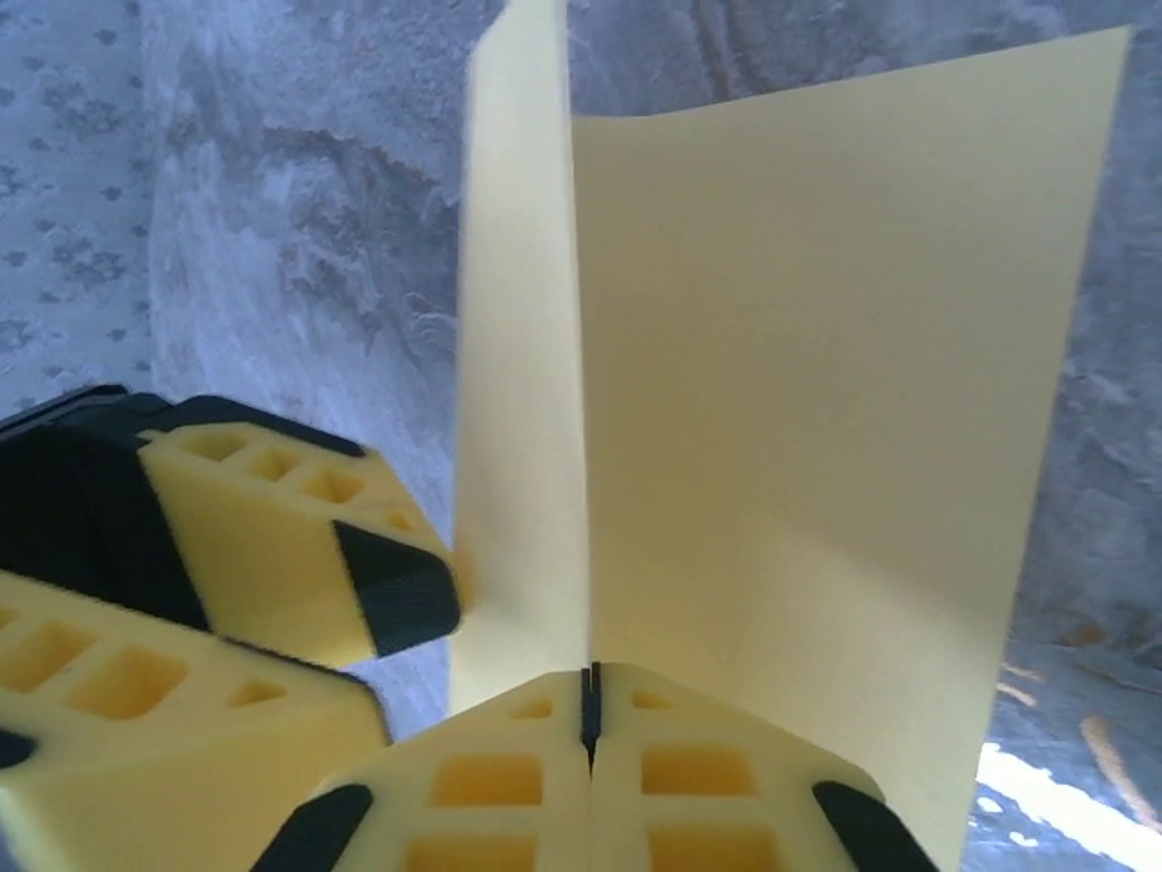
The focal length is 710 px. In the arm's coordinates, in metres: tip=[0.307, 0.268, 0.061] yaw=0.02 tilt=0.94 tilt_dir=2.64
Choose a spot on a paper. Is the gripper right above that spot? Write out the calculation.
Paper: pixel (825, 277)
Where the gripper would land: (797, 630)
Offset right in the picture ≈ 0.007 m
Offset up in the picture ≈ 0.060 m
Picture right, in the arm's axes = (cos(yaw), sin(yaw)) = (cos(0.02), sin(0.02)) = (1.000, 0.020)
Picture up, in the arm's axes = (-sin(yaw), cos(yaw)) = (-0.020, 1.000)
Move = offset right * picture right + offset up * picture up = 0.007 * (1.000, 0.020) + 0.060 * (-0.020, 1.000) = (0.006, 0.060) m
New position = tip + move = (0.307, 0.268) + (0.006, 0.060) = (0.313, 0.328) m
Length of the move = sqrt(0.006^2 + 0.060^2) = 0.060 m
Lined up (within 0.02 m)? 0.060 >= 0.02, so no
